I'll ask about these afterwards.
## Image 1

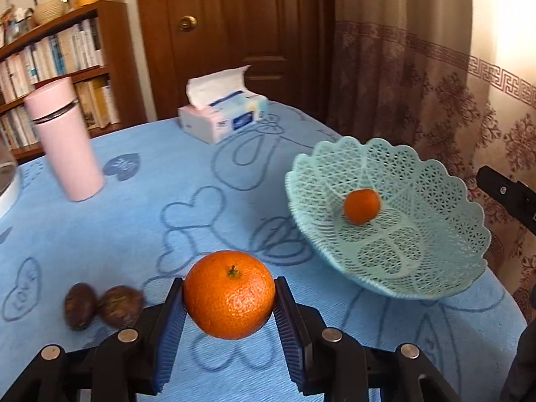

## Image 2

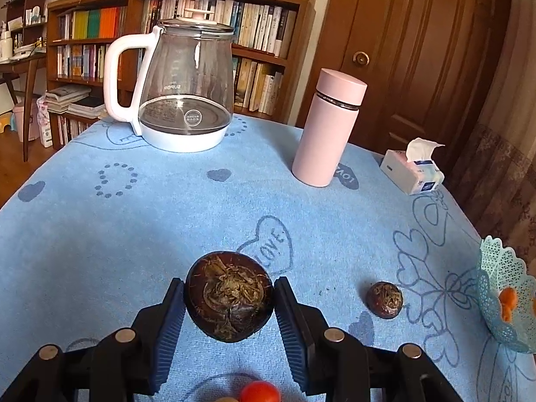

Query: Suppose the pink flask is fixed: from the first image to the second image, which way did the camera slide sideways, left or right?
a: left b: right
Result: a
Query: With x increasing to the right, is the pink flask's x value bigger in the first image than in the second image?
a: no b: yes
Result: a
